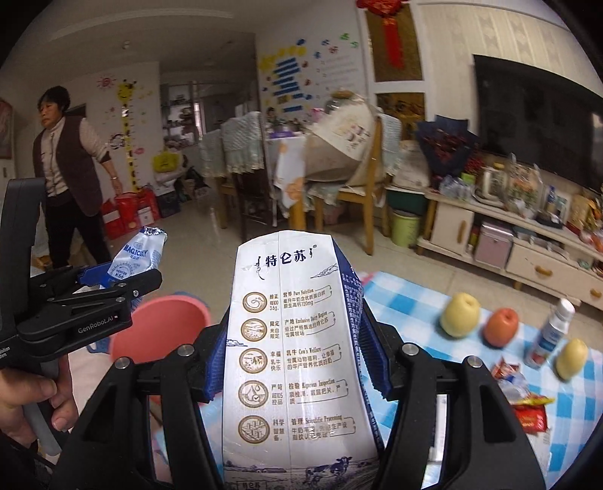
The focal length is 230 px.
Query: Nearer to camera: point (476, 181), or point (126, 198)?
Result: point (476, 181)
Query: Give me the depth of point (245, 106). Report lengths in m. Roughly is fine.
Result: 4.4m
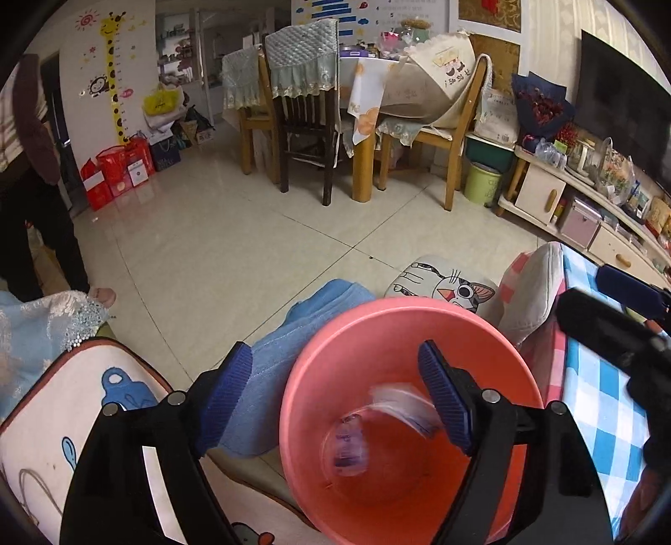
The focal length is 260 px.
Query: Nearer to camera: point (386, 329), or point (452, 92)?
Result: point (386, 329)
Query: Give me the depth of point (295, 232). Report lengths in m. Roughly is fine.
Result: 1.2m
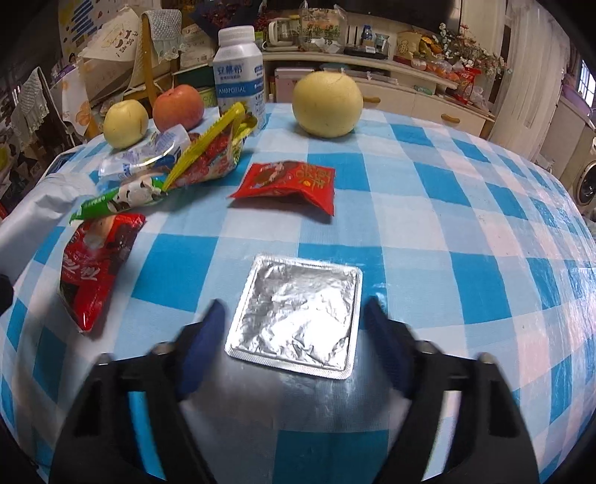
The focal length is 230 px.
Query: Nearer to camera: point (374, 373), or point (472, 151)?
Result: point (374, 373)
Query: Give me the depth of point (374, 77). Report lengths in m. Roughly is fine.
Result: 1.0m
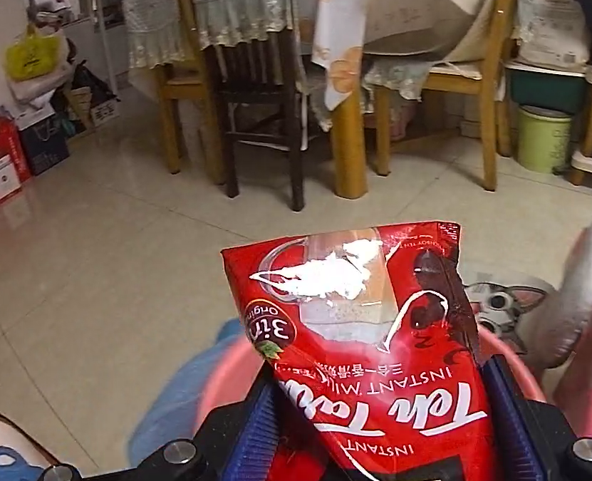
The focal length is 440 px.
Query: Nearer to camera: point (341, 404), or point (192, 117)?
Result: point (341, 404)
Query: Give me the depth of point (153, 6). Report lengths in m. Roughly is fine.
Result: 1.4m
